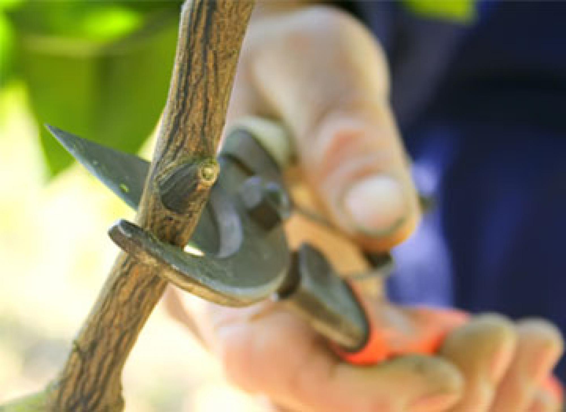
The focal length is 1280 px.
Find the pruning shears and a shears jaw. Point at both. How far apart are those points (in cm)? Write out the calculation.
Pruning shears: at (251, 242), depth ≈ 33.6 cm
Shears jaw: at (217, 231), depth ≈ 33.3 cm
Offset across the image ≈ 0.9 cm
Depth offset = 33.6 - 33.3 = 0.3 cm
Total distance = √(offset across the image² + depth offset²) = √(0.9² + 0.3²) = 0.9 cm
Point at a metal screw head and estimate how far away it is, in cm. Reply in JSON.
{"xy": [265, 202], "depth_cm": 35.9}
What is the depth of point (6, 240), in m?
0.485
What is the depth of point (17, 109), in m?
0.484
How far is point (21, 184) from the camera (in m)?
0.483
